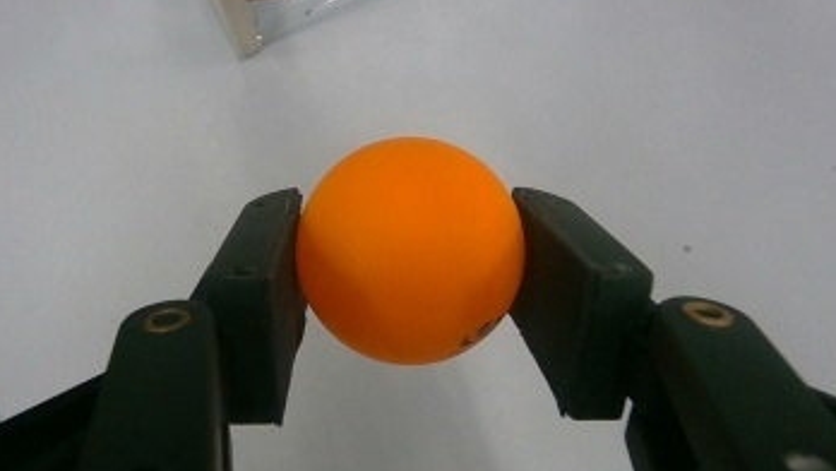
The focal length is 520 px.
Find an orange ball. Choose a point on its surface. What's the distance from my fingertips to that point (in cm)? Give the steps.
Where the fingertips would meet: at (410, 272), depth ~ 11.2 cm
Orange ball: at (409, 243), depth ~ 8.7 cm
Forward = object depth - fingertip depth = 8.7 - 11.2 = -2.5 cm
Right of the fingertips ~ -0.2 cm
Down from the fingertips ~ -0.6 cm
Distance = sqrt(forward**2 + right**2 + down**2) = sqrt((-2.5)**2 + (-0.2)**2 + (-0.6)**2) = 2.6 cm
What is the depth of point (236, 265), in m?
0.080
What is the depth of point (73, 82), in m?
0.244
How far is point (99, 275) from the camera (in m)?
0.227
